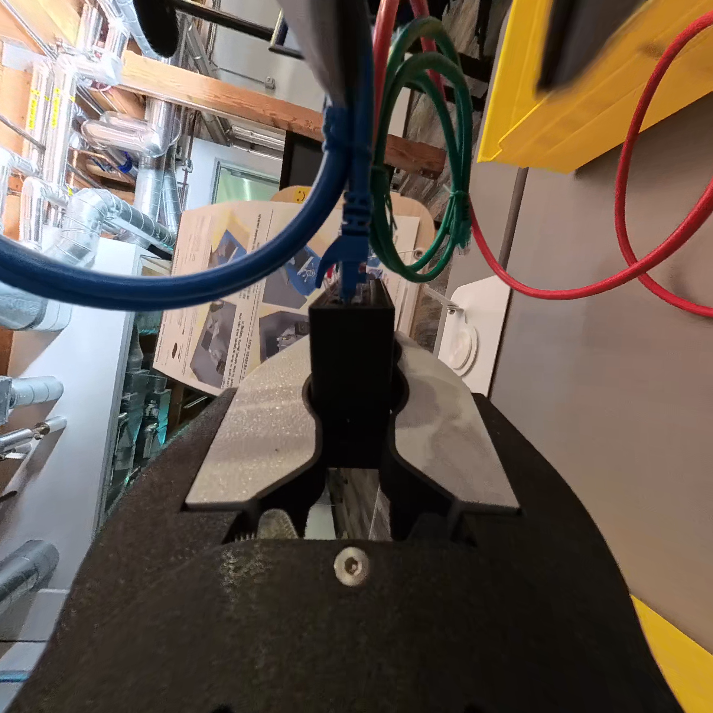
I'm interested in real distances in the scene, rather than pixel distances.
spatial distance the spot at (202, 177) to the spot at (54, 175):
181 centimeters
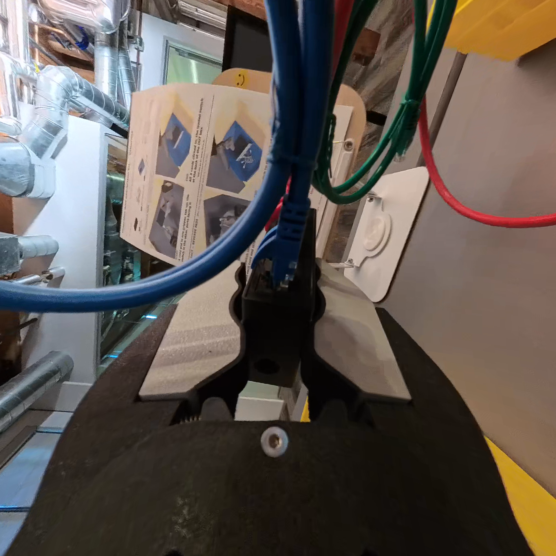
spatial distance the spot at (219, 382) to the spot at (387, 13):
349 centimeters
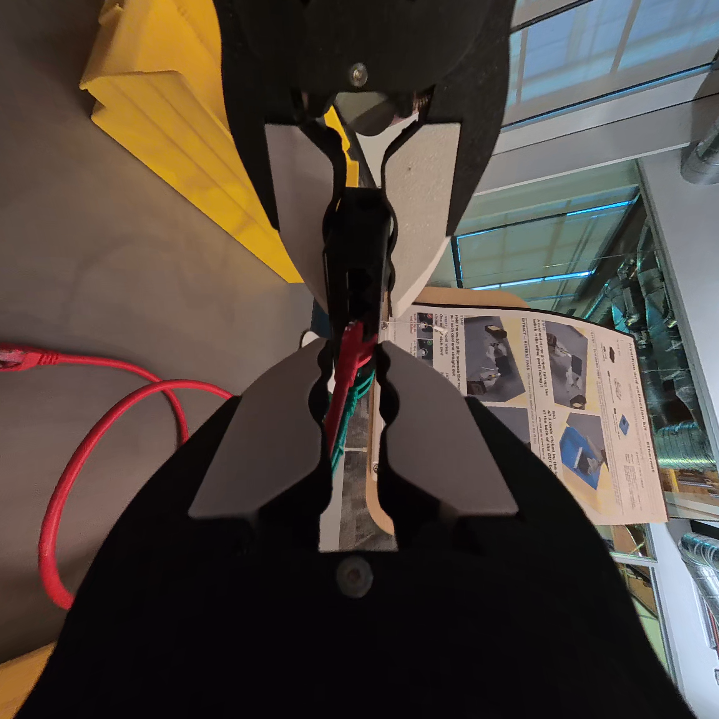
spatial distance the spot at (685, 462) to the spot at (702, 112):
309 centimeters
